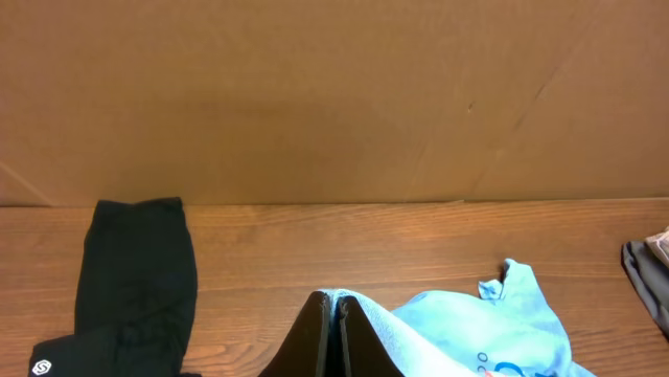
[request] please estimate depth for the surface at (583, 62)
[reply] approx. 442 mm
[request] Would you say the surface at (598, 351) lies more than 1300 mm from where the camera is? Reply YES or NO.
[reply] NO
[request] Could you check which is nearer to the camera, the surface at (284, 225) or the surface at (248, 19)?
[reply] the surface at (248, 19)
